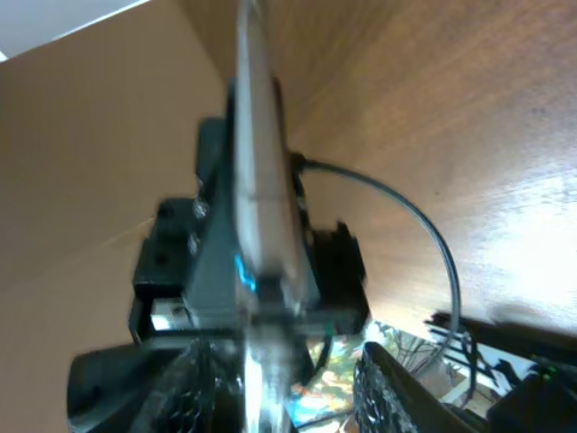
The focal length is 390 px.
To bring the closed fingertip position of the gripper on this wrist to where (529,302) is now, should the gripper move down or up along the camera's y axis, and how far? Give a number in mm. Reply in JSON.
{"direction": "down", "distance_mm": 43}

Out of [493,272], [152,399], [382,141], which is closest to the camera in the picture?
[152,399]

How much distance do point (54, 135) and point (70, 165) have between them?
0.068m

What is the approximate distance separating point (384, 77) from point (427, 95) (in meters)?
0.055

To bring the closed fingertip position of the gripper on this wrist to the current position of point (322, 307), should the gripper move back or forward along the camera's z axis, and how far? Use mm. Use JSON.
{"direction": "forward", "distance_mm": 63}

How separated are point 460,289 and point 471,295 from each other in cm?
1.5

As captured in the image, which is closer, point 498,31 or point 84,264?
point 498,31

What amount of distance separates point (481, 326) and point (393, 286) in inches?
6.67

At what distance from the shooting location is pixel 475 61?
273 millimetres

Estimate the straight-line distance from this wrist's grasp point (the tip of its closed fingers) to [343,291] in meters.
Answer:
0.074

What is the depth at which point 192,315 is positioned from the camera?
14.8cm

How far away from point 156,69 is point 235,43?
245 mm

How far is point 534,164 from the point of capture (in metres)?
0.271

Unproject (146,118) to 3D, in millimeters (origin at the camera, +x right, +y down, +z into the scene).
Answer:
(-300, -206, 818)

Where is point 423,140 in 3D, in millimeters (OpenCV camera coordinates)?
(126, -71, 364)

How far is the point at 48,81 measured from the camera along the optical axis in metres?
0.789

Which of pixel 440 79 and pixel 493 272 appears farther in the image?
pixel 493 272

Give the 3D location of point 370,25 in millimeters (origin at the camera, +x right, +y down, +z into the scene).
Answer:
(74, -171, 349)

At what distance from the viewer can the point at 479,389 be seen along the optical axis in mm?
422

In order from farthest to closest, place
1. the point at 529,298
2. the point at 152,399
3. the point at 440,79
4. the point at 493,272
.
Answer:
1. the point at 493,272
2. the point at 529,298
3. the point at 440,79
4. the point at 152,399

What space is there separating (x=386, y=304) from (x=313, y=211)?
222 mm

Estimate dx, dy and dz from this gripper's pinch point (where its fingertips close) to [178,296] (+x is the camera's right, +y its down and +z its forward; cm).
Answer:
(-5.0, 0.1, 8.2)

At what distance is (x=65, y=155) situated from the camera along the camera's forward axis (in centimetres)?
78.7

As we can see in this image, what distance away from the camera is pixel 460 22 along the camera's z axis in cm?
26.7

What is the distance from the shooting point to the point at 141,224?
80.6 centimetres

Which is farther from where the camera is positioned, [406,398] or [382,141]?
[382,141]

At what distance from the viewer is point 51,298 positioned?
770 millimetres
